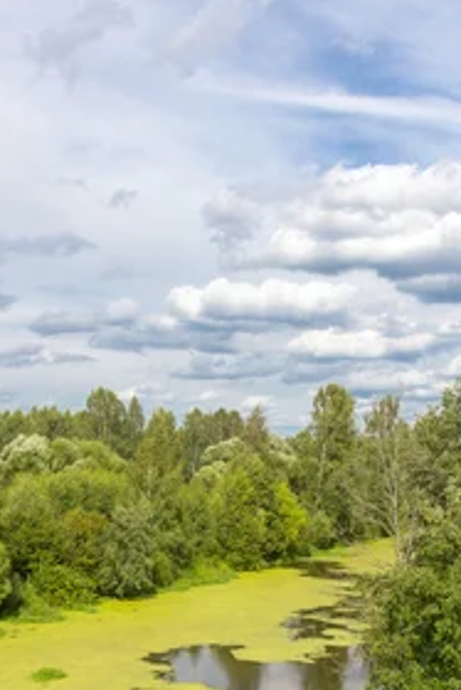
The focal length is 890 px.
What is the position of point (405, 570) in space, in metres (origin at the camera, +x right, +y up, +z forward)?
(3.00, -3.87, 14.84)

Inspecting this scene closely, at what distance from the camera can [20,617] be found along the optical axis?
28.6m

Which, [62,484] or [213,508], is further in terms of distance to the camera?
[213,508]

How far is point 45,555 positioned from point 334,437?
30044mm

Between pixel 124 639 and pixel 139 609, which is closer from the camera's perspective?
pixel 124 639

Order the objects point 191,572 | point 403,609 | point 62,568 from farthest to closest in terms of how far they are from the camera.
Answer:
point 191,572, point 62,568, point 403,609

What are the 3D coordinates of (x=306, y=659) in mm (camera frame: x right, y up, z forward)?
(2214, -9070, 24628)

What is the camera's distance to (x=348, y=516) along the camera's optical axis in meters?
53.3

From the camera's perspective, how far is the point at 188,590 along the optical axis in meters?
37.3

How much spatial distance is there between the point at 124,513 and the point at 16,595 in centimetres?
624

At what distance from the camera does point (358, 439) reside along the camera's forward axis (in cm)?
5801

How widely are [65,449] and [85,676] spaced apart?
106ft

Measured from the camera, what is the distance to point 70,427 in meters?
74.5

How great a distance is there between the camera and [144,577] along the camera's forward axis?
3386 cm

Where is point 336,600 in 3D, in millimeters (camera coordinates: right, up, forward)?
(4345, -10436, 35239)

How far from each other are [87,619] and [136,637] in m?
3.09

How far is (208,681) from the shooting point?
2205 centimetres

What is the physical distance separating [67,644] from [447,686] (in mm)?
14690

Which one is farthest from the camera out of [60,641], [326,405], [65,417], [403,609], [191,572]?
[65,417]

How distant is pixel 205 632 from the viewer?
28.2 meters

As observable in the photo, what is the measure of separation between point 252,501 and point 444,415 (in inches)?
791

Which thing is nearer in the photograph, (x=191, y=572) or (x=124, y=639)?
(x=124, y=639)

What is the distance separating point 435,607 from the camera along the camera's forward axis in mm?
14009
